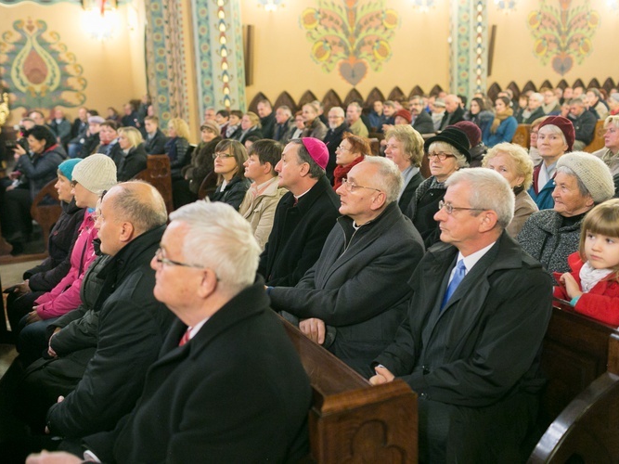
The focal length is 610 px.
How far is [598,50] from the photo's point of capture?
15.1 m

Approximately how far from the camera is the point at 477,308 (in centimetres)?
215

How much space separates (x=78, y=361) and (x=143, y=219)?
728 mm

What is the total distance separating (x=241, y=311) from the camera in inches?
61.1

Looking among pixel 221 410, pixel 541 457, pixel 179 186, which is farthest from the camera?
pixel 179 186

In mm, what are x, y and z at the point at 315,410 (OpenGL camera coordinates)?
(16, -449, -1538)

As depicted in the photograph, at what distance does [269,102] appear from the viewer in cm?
1096

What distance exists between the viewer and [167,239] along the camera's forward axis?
1.66 m

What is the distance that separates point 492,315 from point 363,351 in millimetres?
706

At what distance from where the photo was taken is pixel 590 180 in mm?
2800

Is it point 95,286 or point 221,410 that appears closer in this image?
point 221,410

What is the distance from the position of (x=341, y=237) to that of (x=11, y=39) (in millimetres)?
12336

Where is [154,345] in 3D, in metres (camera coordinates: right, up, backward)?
(-0.52, -0.38, -2.05)

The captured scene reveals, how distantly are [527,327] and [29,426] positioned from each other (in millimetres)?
2290

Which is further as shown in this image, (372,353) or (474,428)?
(372,353)

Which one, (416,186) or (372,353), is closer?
(372,353)

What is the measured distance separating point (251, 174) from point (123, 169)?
3.34 m

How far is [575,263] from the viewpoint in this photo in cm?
252

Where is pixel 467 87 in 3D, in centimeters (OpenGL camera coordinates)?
(322, 295, -1256)

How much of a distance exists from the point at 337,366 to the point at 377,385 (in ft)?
0.57

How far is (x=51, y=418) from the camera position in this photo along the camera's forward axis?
2209mm

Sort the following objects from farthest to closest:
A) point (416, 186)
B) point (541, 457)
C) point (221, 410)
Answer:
point (416, 186), point (541, 457), point (221, 410)

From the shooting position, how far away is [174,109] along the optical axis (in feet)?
34.6
